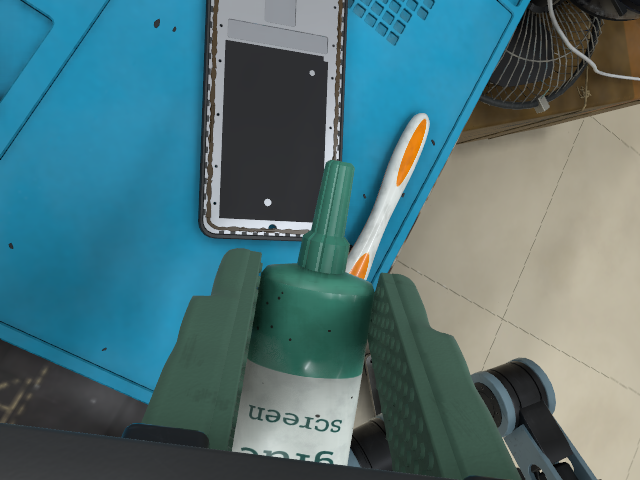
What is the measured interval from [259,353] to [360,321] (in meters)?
0.03

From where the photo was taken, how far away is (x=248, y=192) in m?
0.25

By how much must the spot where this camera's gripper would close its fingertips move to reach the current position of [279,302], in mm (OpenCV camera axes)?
(-10, 2, -12)

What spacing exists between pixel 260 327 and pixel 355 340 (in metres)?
0.03

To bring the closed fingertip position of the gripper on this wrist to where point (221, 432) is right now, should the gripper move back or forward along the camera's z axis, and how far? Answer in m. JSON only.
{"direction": "back", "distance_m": 0.070}

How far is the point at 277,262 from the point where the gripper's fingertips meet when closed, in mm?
114

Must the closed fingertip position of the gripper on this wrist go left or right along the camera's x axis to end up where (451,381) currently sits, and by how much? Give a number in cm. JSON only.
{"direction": "right", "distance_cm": 2.8}

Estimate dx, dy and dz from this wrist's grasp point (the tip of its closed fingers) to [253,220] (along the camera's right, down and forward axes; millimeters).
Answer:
(-32, -25, 103)

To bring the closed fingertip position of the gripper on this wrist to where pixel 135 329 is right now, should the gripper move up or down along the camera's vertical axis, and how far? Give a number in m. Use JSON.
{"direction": "down", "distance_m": 0.027}

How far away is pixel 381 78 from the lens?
28.4 cm

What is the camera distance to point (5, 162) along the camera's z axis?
0.22 metres

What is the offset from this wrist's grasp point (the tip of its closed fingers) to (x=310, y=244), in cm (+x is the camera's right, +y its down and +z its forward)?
(-0.1, -1.4, -1.1)

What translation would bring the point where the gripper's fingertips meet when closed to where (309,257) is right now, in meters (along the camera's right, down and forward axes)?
(-0.002, -0.010, -0.011)

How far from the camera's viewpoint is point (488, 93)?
74.9 cm

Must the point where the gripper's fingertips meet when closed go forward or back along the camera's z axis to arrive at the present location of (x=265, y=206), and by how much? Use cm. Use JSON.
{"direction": "forward", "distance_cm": 10.5}

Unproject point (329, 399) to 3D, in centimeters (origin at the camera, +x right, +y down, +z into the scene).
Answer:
(0.3, 4.5, 14.5)

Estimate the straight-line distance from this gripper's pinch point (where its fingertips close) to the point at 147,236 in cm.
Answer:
12.1

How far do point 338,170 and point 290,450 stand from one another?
8.2 centimetres

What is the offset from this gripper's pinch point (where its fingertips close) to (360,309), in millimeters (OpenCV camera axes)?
(13, 4, -10)

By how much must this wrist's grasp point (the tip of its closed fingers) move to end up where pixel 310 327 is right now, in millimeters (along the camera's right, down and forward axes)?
(-1, 9, -13)
